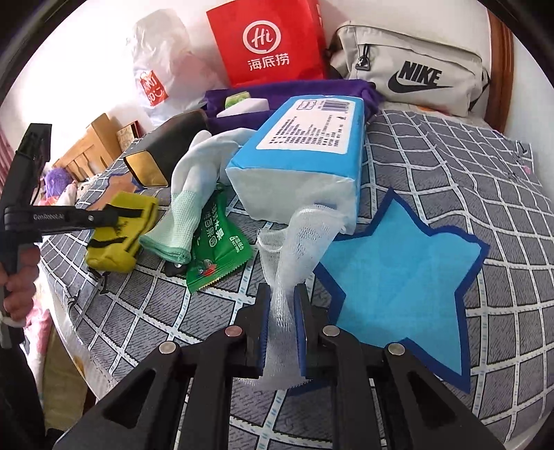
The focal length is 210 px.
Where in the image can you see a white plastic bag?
(163, 66)

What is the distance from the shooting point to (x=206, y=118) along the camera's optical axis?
0.28m

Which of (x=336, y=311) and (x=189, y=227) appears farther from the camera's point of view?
(x=189, y=227)

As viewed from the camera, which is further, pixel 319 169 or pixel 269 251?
pixel 269 251

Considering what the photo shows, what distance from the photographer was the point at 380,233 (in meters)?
0.14

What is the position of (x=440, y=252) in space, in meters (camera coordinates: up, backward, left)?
(-0.012, -0.118, -0.110)

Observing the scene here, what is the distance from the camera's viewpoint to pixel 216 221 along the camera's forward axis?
0.17 m

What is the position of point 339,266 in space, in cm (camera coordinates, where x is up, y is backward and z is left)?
(-2.0, -13.5, -3.8)

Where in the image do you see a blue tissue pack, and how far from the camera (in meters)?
[301,152], 0.130 meters

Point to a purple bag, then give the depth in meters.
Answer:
(284,93), 0.385 meters

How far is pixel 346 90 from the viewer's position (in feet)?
1.09

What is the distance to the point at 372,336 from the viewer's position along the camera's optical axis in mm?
101

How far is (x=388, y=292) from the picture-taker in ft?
0.38

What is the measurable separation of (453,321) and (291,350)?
0.330 feet

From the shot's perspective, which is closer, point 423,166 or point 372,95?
point 423,166

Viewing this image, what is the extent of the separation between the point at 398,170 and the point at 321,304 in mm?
157

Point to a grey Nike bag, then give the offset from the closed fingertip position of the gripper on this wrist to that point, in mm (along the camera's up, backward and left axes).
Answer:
(412, 76), offset (340, -134, -249)

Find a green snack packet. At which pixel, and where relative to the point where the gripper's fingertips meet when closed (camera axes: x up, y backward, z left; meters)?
(215, 256), offset (0.021, -0.024, 0.050)

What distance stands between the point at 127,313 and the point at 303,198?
0.17 metres

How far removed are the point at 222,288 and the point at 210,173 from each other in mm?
108

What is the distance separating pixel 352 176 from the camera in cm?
11.4

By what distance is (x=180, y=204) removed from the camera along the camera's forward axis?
163 millimetres

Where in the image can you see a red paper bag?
(267, 38)
